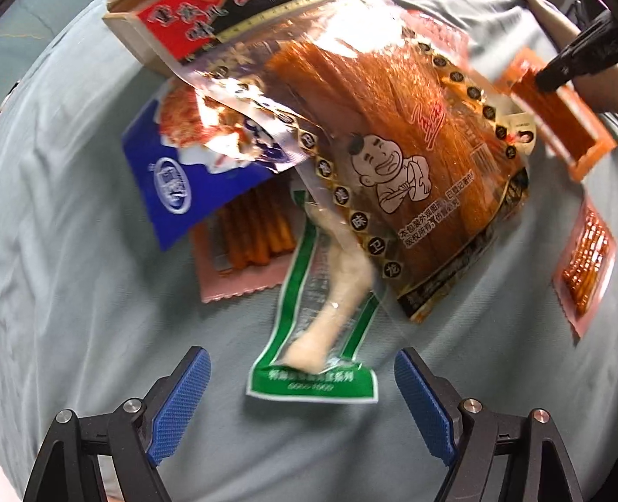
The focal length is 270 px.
How far does the camera sit from the blue bag seen at <162, 182>, in millimetres? Tell me briefly. 105 mm from the camera.
camera to the green-edged packet seen at <323, 322> distance pls
(Unit: millimetres) Tell me briefly. Depth: 122 mm.
How much distance separates the camera from the surface at <363, 137>, in millimetres? Tell me briefly. Maybe 110 mm.
what's the gap in depth from the surface at <248, 77> to the surface at <194, 243>
(Unit: millimetres) Answer in a sentence. Depth difference is 35 mm.
